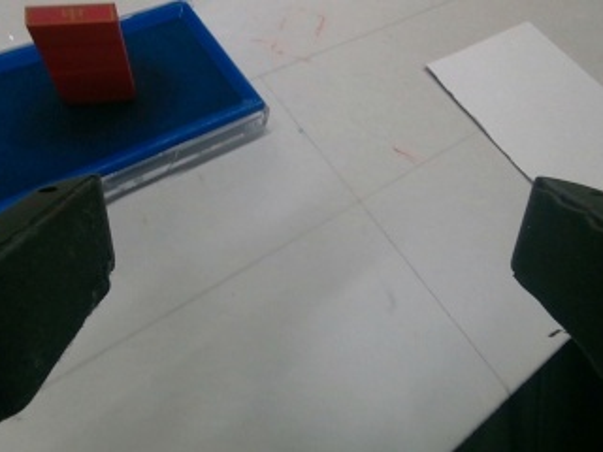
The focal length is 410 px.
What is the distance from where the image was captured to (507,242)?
0.689 feet

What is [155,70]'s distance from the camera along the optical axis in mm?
201

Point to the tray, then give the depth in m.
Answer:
[196, 85], 0.200 m

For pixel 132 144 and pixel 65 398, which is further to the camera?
pixel 132 144

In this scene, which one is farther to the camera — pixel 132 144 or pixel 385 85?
pixel 385 85

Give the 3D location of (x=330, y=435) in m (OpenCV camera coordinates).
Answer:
(0.011, 0.081, 0.158)

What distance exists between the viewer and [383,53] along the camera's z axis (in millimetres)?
255

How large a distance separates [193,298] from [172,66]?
117mm

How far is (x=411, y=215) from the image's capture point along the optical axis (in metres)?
0.207

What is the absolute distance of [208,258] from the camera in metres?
0.179

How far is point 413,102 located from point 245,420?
19.1cm

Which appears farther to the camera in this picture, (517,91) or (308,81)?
(517,91)

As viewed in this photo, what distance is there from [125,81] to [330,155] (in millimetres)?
104

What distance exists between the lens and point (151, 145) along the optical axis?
0.179 meters

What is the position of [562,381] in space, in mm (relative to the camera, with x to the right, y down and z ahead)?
(115, 69, 185)

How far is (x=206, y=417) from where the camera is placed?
152 millimetres

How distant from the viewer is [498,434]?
17.0 cm

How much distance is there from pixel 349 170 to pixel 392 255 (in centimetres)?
4.9

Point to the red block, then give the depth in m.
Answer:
[80,51], 0.162 m
